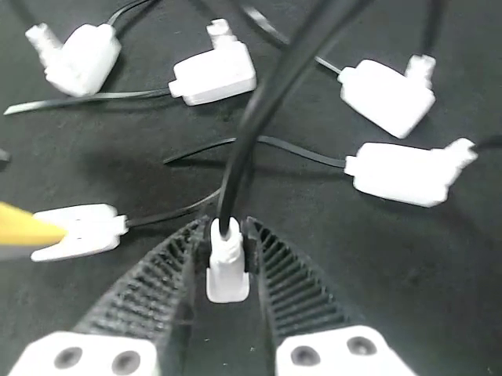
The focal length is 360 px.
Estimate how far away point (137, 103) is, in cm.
26.5
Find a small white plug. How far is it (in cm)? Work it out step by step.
Position in the image: (227, 271)
Edges: (209, 260), (244, 260)
Apparent size = 244 - 209 = 35 px
Real size ≈ 1.2 cm
Depth = focal length * real size / apparent size = 360 * 1.2 / 35 = 12.3 cm
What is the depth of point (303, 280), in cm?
9.8
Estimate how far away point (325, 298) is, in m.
0.09
